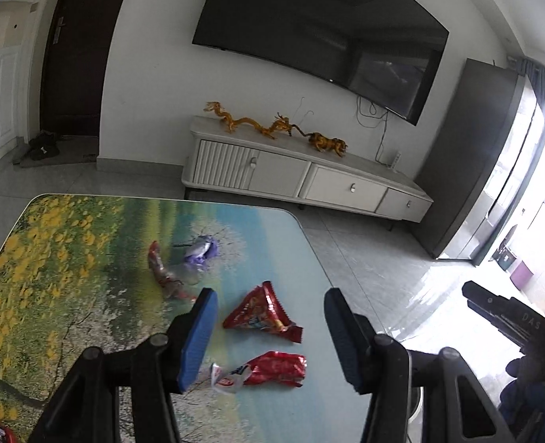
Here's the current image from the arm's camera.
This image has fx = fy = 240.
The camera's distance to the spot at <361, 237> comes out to 155 cm.
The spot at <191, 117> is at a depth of 123 cm.
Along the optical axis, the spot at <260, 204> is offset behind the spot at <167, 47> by 51 cm.
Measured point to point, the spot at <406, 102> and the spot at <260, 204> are 125 cm apart.
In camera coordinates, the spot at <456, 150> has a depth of 149 cm.
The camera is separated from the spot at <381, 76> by 123 cm.
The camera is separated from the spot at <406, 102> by 137 cm.
